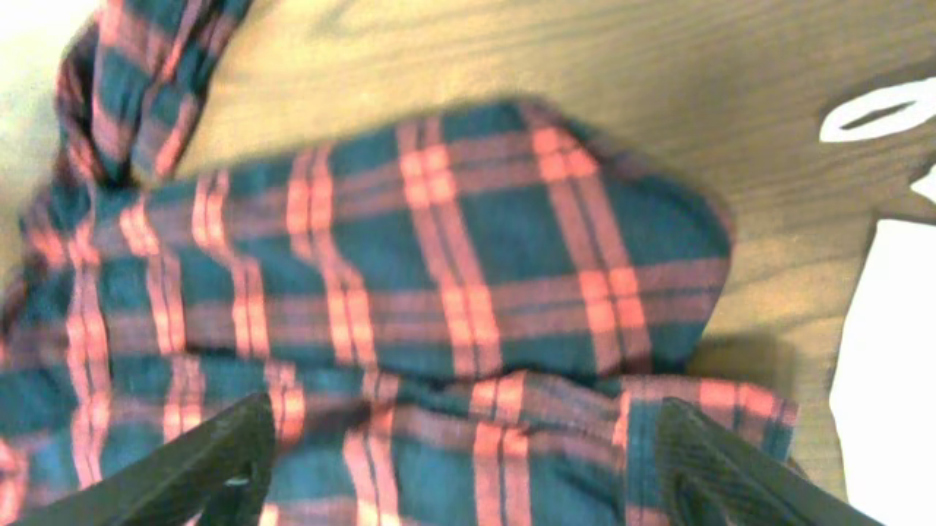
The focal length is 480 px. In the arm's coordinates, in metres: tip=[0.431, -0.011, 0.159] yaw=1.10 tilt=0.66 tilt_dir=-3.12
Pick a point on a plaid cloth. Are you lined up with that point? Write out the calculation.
Plaid cloth: pixel (443, 276)
Going straight down, the gripper lands at: (571, 370)
Gap right in the picture ≈ -0.065 m
Gap up in the picture ≈ 0.049 m
Picture right, in the arm's axes = (cos(yaw), sin(yaw)) = (cos(1.10), sin(1.10)) = (0.454, 0.891)
Picture up, in the arm's axes = (-sin(yaw), cos(yaw)) = (-0.891, 0.454)
Move = gap right × picture right + gap up × picture up = -0.065 × (0.454, 0.891) + 0.049 × (-0.891, 0.454) = (-0.073, -0.036) m
Goal = tip + move = (0.431, -0.011) + (-0.073, -0.036) = (0.358, -0.047) m
Distance to move = √((-0.073)² + (-0.036)²) = 0.081 m
Lined up (within 0.02 m)? 0.081 ≥ 0.02, so no
